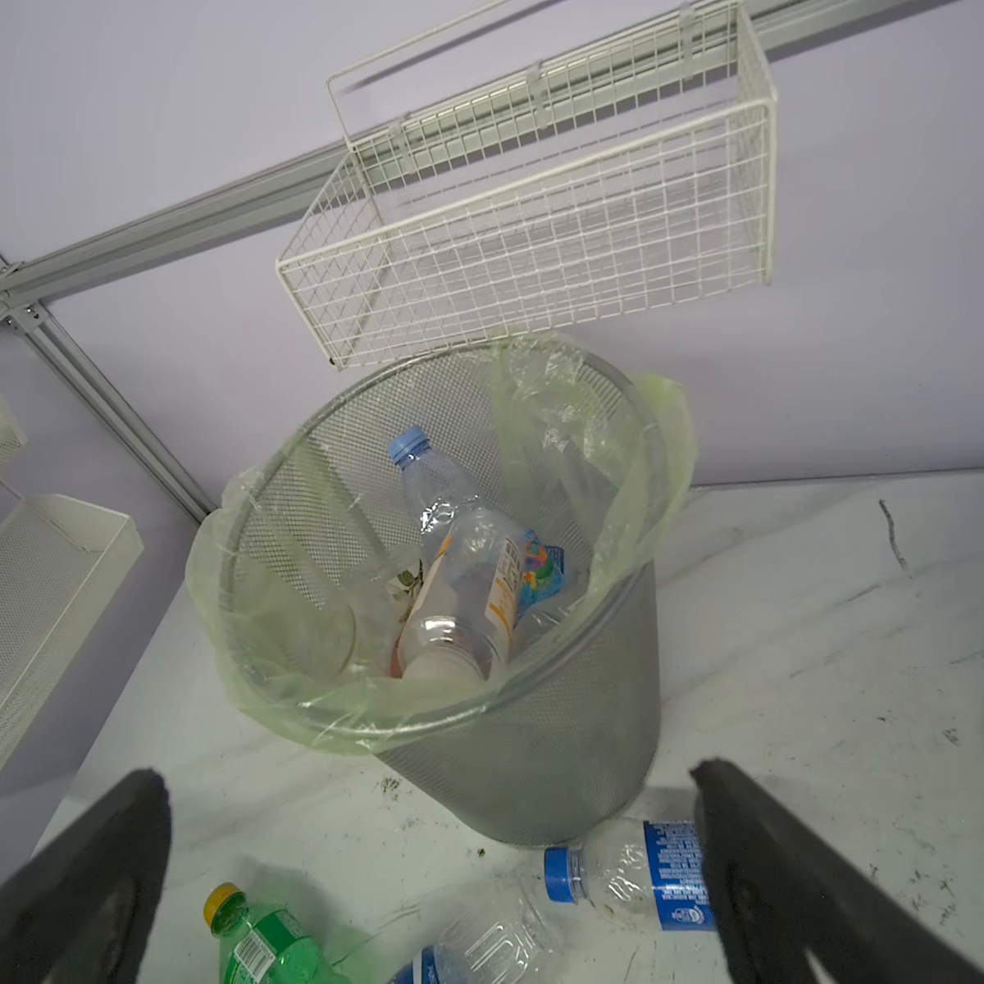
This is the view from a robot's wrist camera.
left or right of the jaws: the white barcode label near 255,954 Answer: The answer is left.
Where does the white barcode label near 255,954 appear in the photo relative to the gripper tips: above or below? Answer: In the photo, the white barcode label near 255,954 is below the gripper tips.
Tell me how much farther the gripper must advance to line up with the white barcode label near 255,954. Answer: Roughly 15.0 cm ahead of the tips.
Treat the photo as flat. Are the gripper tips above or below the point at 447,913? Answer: The gripper tips appear above the point at 447,913 in the photo.
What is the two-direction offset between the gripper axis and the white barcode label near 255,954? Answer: Shift 11.9 cm left and 38.0 cm down.
